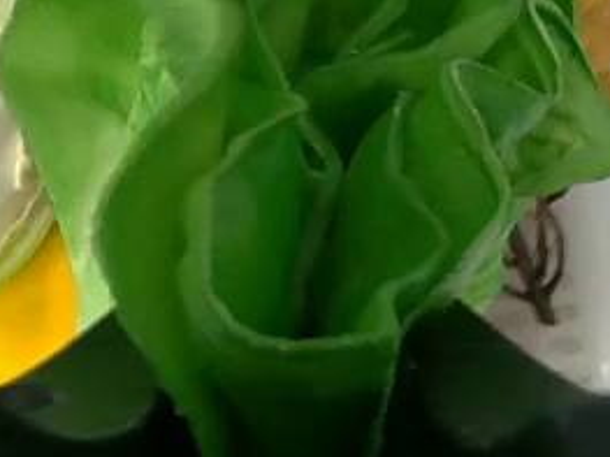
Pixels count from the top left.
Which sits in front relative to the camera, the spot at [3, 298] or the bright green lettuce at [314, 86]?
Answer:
Going with the bright green lettuce at [314, 86].
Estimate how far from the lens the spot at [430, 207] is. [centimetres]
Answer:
The camera is 9.9cm from the spot at [430, 207].
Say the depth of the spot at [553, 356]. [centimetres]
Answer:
Its depth is about 27.6cm.
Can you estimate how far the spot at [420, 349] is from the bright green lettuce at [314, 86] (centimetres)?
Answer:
Around 3.3cm, point to point.
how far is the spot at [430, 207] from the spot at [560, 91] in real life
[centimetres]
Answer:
Straight line: 3.2cm.
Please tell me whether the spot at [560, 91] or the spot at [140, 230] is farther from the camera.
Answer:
The farther one is the spot at [560, 91].
